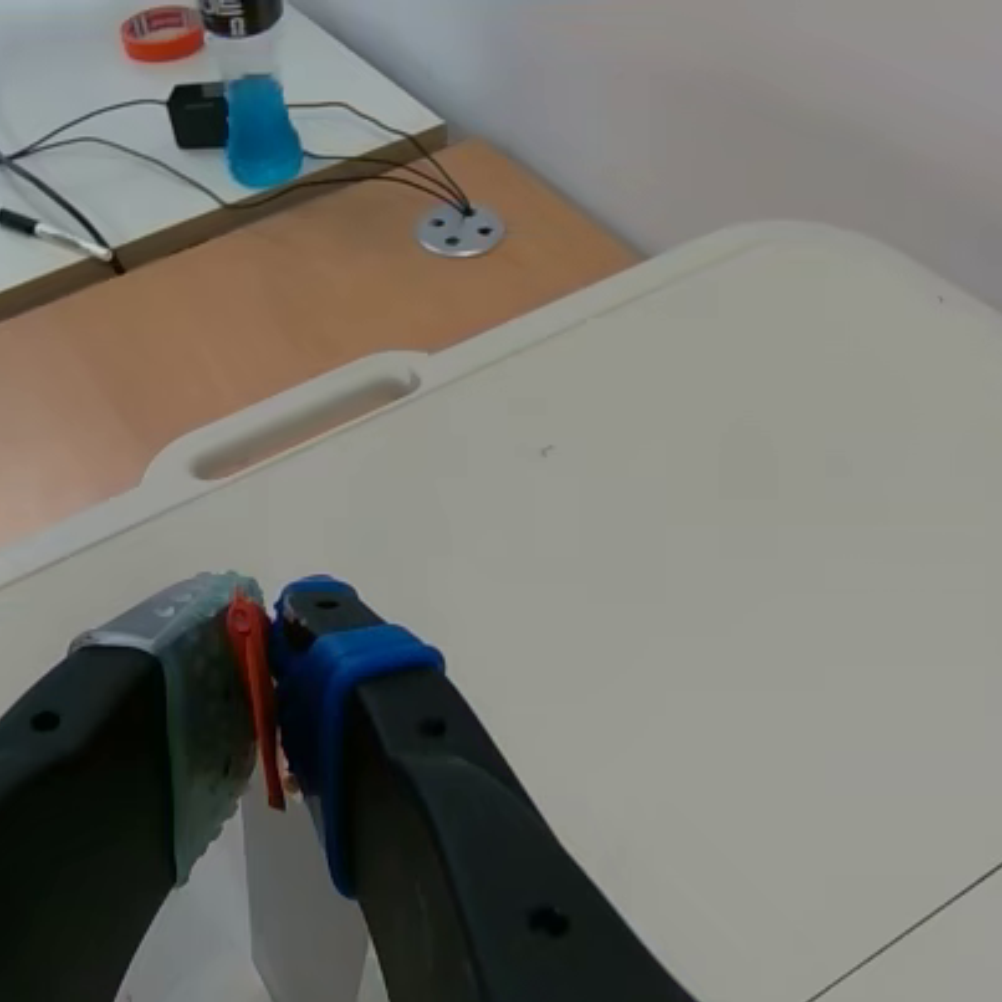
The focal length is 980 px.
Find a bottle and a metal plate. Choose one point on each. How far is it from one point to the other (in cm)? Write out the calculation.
Bottle: pixel (262, 137), depth ~ 86.7 cm
Metal plate: pixel (451, 234), depth ~ 82.9 cm
Offset across the image ~ 19.4 cm
Depth offset = 86.7 - 82.9 = 3.8 cm
Total distance = sqrt(offset across the image**2 + depth offset**2) = sqrt(19.4**2 + 3.8**2) = 19.8 cm
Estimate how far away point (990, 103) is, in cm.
50.0
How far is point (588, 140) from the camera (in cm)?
79.0
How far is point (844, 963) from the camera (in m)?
0.258
